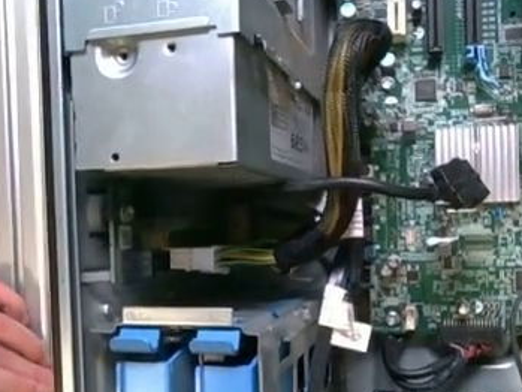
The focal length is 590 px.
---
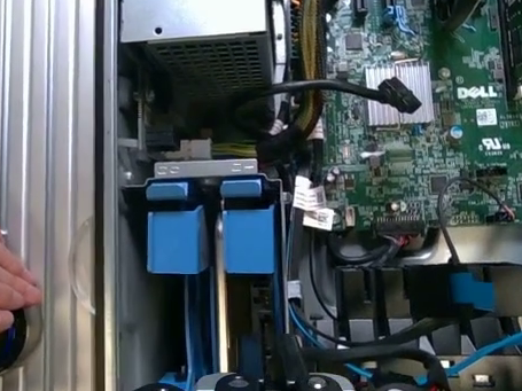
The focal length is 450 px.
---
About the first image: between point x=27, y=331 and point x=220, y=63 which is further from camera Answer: Point x=27, y=331
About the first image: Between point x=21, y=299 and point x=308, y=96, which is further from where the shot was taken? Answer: Point x=21, y=299
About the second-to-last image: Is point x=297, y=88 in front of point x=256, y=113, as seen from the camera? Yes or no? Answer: No
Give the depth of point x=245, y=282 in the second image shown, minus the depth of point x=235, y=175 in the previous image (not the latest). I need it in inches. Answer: -1.9 inches
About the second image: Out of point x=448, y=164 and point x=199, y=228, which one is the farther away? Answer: Point x=448, y=164
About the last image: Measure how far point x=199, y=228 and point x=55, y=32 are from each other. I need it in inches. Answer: 11.2 inches
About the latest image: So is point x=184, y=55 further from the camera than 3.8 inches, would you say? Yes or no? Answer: Yes
